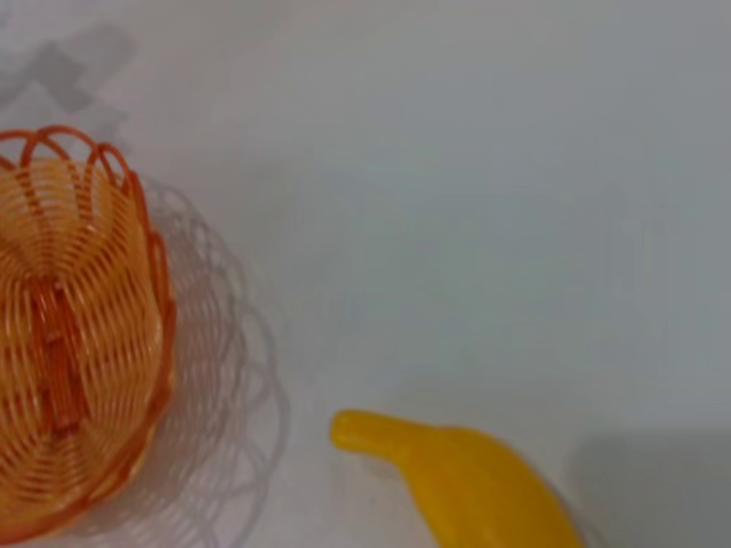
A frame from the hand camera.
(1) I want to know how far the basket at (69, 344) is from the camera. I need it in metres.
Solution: About 0.27m.
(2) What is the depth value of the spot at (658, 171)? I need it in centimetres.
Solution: About 27cm.
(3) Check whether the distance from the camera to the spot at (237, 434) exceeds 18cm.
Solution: Yes.
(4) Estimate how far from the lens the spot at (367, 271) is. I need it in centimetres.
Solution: About 27cm.
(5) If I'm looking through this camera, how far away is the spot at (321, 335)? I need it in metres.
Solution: About 0.26m.
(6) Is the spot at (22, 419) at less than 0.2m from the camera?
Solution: No.
